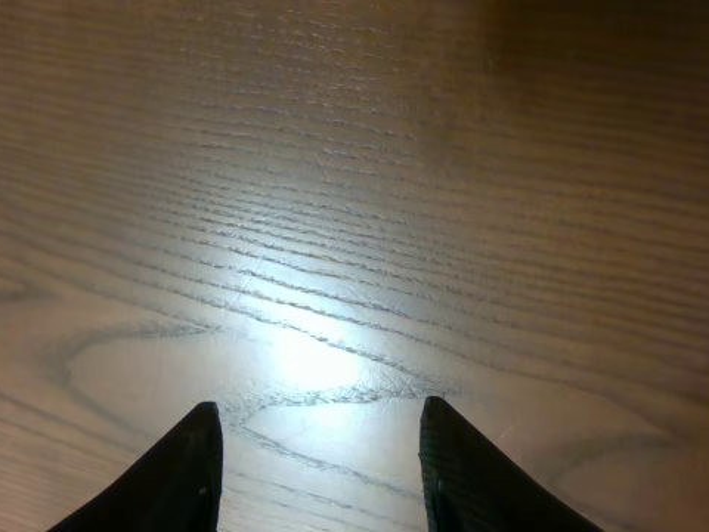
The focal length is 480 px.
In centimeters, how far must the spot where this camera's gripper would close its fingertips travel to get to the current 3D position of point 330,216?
10.5

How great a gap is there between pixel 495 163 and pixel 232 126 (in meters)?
0.096

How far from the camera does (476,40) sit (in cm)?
15.9

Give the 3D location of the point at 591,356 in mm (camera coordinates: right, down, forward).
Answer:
(91, 35, 192)

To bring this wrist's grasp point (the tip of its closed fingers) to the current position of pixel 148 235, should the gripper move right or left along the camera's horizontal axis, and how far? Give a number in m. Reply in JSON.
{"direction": "left", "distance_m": 0.080}

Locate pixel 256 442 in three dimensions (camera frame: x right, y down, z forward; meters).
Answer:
(-0.047, 0.085, 0.228)

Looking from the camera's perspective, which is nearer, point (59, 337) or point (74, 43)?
point (74, 43)

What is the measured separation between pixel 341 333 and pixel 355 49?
0.358 ft

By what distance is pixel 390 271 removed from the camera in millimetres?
190

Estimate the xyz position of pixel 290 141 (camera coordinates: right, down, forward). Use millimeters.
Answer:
(-24, -46, 177)

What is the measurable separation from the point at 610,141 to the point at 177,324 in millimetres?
183

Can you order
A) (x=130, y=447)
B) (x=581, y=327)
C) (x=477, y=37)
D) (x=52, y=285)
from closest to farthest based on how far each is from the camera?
(x=477, y=37) < (x=581, y=327) < (x=52, y=285) < (x=130, y=447)

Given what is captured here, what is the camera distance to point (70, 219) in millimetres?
198

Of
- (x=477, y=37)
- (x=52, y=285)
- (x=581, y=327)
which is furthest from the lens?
(x=52, y=285)

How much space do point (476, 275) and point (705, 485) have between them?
13.1 centimetres

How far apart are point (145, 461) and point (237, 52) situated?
5.74 inches

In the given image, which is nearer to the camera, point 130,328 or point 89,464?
point 130,328

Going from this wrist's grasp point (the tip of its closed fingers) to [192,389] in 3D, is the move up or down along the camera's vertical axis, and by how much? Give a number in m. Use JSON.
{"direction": "down", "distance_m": 0.024}

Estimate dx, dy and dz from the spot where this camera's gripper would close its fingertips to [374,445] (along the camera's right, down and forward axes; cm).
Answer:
(1.6, 4.7, 12.5)

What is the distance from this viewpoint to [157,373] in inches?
8.69

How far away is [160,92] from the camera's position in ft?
0.576

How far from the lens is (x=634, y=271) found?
0.179 m

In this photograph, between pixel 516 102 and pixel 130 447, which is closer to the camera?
pixel 516 102

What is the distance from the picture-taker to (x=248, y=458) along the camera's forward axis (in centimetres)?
23.2

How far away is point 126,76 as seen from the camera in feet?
0.573

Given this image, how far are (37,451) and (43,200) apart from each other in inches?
5.77

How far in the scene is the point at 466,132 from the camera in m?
0.169
